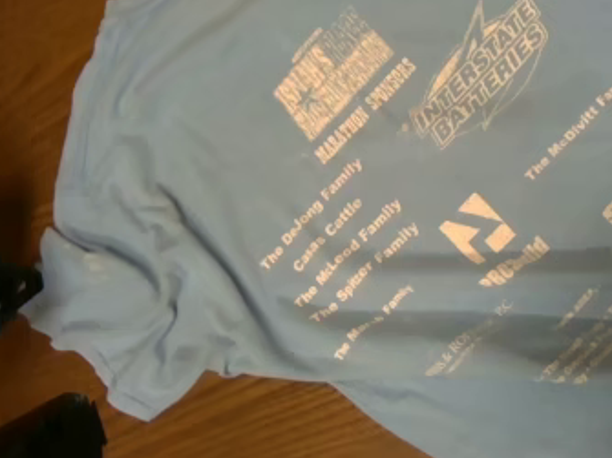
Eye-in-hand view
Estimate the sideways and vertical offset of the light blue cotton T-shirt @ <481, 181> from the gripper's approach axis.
Move the gripper 7.0 cm to the right and 8.2 cm down.
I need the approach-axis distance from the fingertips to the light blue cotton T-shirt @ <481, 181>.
31.1 cm or so.
